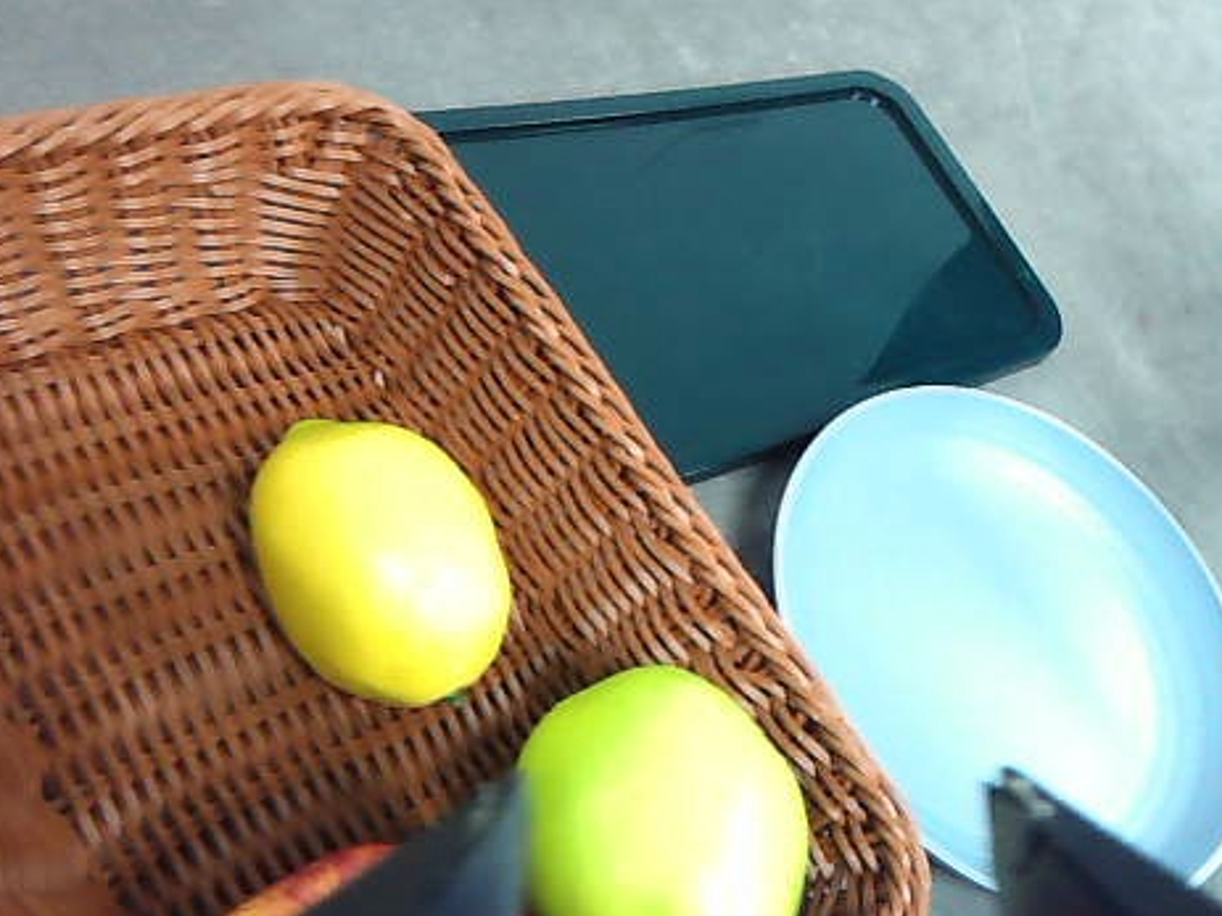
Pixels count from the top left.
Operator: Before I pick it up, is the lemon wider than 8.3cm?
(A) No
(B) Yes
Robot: (A)
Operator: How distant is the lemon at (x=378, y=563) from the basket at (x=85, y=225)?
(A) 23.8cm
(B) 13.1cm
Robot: (B)
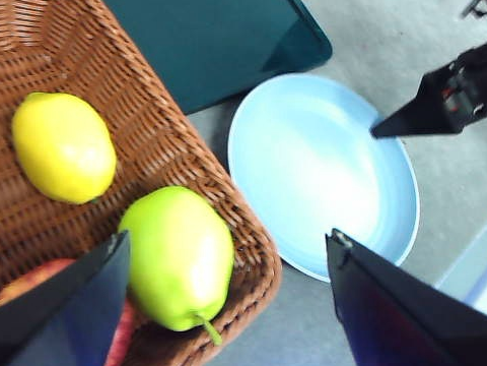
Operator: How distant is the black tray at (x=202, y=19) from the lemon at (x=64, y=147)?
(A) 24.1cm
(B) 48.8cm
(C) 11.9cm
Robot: (A)
